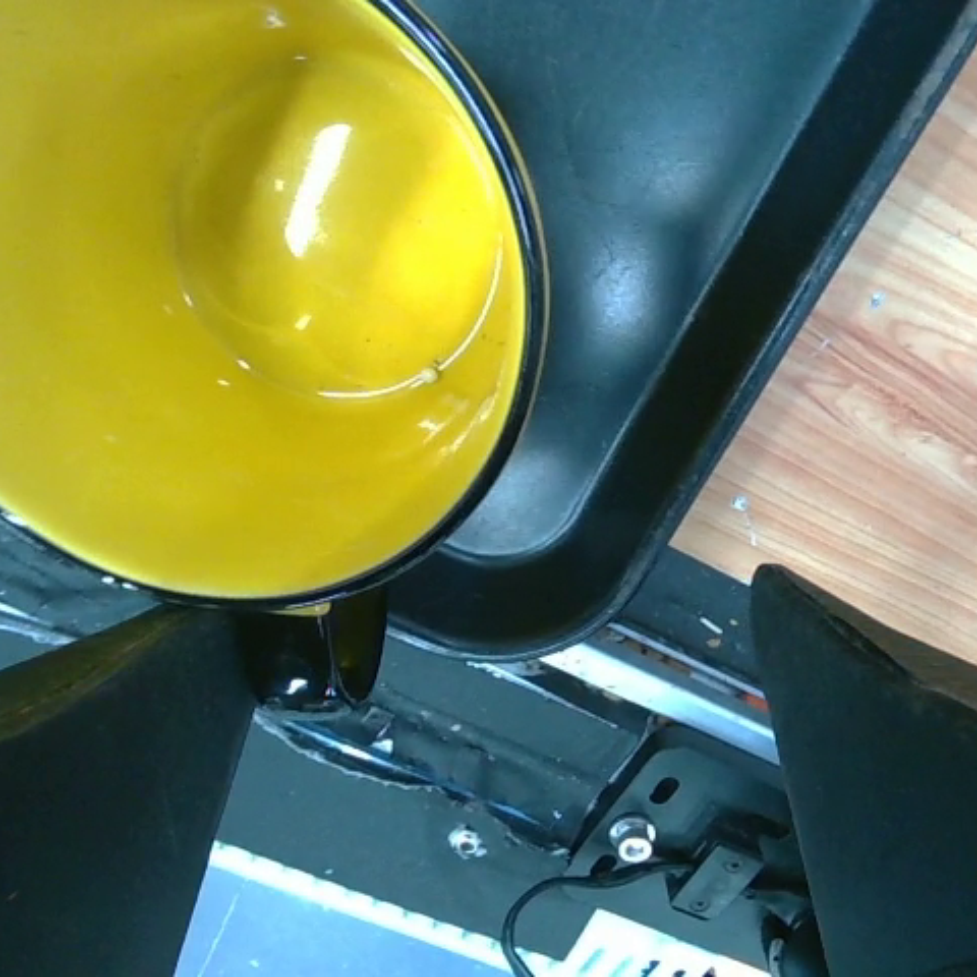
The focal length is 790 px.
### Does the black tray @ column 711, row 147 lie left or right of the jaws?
Right.

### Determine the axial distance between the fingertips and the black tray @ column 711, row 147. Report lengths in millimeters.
Roughly 82 mm.

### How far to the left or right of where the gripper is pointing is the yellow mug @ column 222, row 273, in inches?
Left by 2.3 in.

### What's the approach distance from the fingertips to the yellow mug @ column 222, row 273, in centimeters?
Roughly 5.3 cm.

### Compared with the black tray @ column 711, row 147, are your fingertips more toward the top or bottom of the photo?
Bottom.

